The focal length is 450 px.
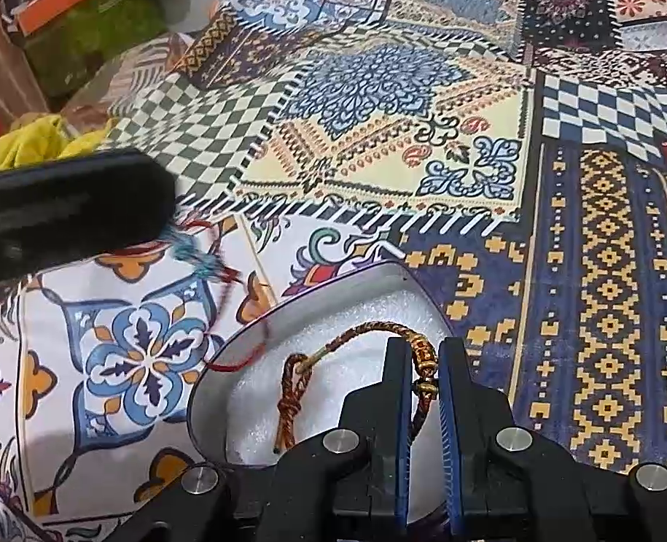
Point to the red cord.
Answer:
[238, 318]

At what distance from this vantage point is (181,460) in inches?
6.73

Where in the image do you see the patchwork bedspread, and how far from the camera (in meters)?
(613,227), 0.179 meters

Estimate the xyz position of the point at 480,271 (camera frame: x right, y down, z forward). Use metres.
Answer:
(0.064, 0.000, 0.190)

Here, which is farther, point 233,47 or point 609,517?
point 233,47

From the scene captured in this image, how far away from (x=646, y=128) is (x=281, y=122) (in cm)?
25.5

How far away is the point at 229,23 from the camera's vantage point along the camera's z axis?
49.6 cm

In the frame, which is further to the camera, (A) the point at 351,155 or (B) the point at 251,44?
(B) the point at 251,44

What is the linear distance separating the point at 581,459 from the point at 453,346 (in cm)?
6.8

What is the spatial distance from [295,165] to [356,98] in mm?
64

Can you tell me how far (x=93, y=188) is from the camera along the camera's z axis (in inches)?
3.05

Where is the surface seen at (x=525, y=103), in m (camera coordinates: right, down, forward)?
(0.116, -0.104, 0.246)

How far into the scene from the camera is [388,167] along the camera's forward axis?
9.63 inches

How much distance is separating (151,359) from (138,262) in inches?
2.59

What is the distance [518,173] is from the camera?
0.738 feet

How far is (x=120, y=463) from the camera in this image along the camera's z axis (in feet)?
0.556

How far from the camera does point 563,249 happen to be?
0.182m

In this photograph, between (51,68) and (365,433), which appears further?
(51,68)

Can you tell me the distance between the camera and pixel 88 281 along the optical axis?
228 millimetres
